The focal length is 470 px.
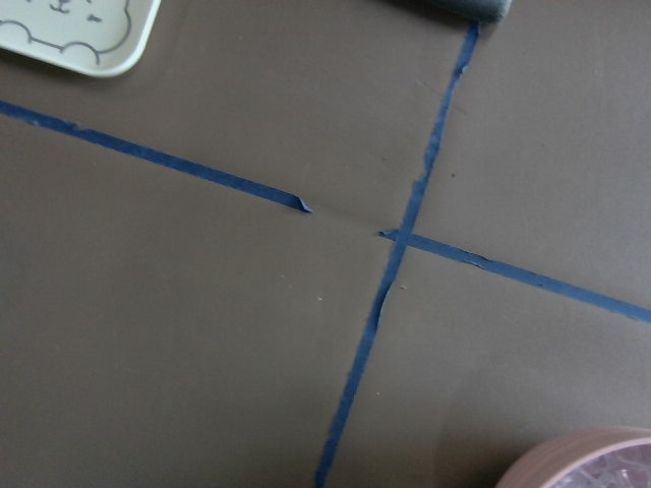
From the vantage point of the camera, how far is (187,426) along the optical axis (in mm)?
356

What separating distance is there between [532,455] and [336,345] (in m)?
0.152

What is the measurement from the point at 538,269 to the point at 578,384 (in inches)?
3.69

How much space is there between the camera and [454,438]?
0.360 m

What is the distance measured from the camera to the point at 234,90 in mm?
361

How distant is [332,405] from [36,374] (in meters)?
0.225

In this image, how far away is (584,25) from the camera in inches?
14.46

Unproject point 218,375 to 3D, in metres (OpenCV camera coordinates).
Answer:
(-0.083, 0.101, 0.358)

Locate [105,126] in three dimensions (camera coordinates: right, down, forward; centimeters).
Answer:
(-16.9, -8.9, 35.9)

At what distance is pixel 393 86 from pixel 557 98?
0.129 m

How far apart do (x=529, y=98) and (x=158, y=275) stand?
0.317m

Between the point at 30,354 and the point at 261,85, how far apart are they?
0.884ft

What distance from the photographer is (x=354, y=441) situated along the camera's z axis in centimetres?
35.9

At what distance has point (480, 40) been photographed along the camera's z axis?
36.6 cm

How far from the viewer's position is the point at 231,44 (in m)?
0.362

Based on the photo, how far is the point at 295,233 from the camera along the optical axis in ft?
1.182

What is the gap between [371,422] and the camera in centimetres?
35.9

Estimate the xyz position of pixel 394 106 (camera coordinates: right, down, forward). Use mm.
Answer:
(52, -105, 363)
